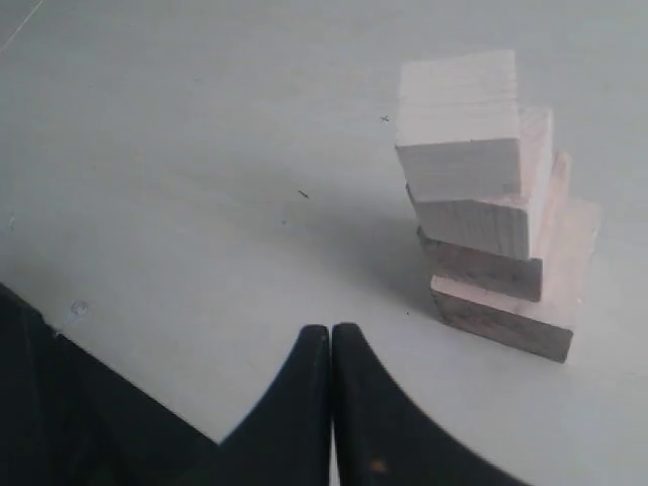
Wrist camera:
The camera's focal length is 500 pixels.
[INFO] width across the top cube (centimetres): 3.9
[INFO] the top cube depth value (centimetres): 16.7
